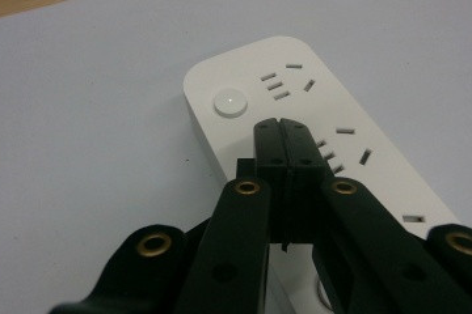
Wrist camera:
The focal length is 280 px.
[request] How wide does the hand have to open to take the round button? (in centimeters)
[reply] 1.5 cm
